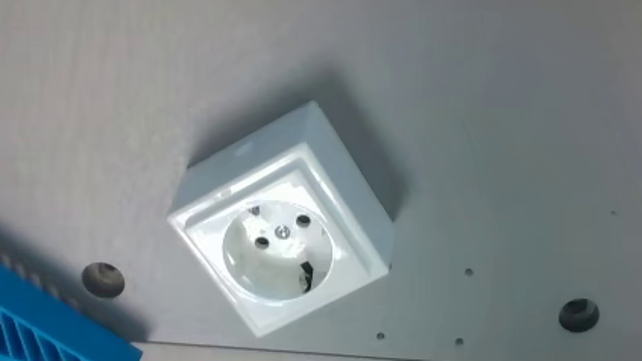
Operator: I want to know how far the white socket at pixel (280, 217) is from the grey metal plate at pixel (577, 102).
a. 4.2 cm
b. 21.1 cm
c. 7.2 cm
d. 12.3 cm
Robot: d
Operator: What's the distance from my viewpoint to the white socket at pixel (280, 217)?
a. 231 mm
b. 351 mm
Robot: b
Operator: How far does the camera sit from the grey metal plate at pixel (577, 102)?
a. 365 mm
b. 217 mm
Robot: a
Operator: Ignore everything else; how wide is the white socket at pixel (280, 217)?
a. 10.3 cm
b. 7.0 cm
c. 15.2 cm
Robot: b
